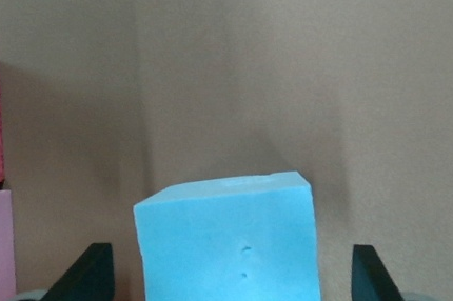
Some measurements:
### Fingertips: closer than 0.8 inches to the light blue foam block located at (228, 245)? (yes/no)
No

